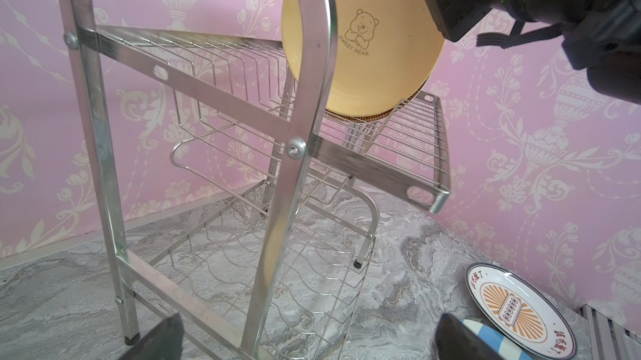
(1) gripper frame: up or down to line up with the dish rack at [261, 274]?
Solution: down
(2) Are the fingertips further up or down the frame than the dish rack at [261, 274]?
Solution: down
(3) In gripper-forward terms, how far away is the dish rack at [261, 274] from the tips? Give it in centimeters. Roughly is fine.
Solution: ~6 centimeters
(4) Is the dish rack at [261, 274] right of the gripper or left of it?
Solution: left
